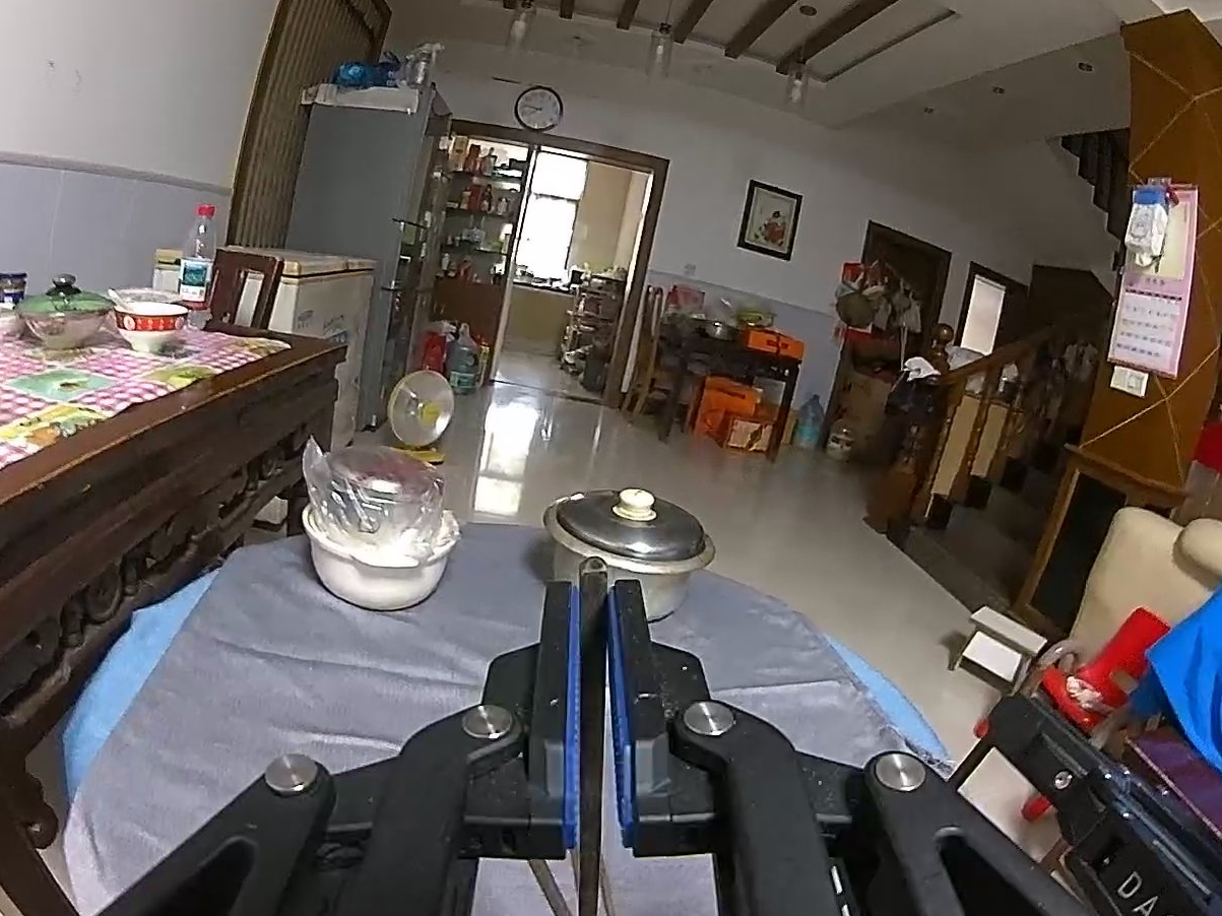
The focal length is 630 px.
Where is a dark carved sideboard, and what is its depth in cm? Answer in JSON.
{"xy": [117, 522], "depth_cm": 45.4}
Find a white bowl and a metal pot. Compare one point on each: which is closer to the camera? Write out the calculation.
White bowl: pixel (371, 586), depth ≈ 63.7 cm
Metal pot: pixel (647, 540), depth ≈ 73.9 cm
Comparison: 63.7 < 73.9
Closer to the camera: white bowl
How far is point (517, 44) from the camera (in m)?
2.869
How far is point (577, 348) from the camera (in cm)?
529.7
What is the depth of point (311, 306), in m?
1.884
